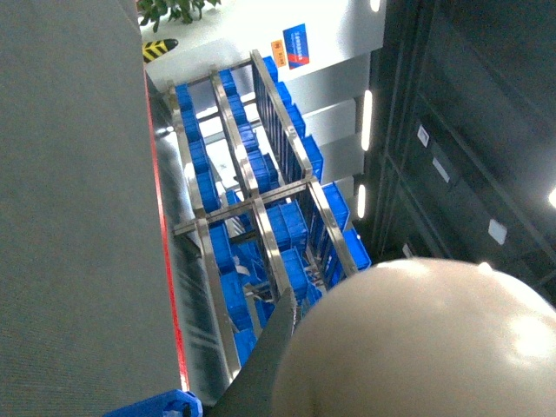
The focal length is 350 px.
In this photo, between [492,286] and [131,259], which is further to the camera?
[131,259]

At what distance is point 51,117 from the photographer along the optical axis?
1.531 feet

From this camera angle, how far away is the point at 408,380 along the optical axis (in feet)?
0.209

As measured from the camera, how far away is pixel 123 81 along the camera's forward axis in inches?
32.47

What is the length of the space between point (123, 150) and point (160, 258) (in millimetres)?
227

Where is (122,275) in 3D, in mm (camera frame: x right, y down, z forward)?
(-245, 85, 513)

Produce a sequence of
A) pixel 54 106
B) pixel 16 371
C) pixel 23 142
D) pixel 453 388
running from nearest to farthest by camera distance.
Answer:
pixel 453 388 → pixel 16 371 → pixel 23 142 → pixel 54 106

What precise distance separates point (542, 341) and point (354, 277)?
0.040m

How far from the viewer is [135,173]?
70.7 cm

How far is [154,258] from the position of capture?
2.159 feet

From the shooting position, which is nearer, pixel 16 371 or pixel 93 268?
pixel 16 371

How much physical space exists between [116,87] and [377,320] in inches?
33.70

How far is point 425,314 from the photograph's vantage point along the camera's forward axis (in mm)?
72

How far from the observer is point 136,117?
0.837 m

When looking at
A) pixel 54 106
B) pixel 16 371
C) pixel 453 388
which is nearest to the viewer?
pixel 453 388

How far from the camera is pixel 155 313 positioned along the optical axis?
58.9 cm

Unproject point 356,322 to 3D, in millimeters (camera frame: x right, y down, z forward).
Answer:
(15, 23, 76)

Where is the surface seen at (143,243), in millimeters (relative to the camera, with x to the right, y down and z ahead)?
(-262, 46, 634)

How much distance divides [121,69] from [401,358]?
3.140ft

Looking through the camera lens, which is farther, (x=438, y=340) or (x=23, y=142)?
(x=23, y=142)

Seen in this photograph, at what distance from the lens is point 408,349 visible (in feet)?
0.222

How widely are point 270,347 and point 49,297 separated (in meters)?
0.350

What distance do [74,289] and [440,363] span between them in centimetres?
42.8
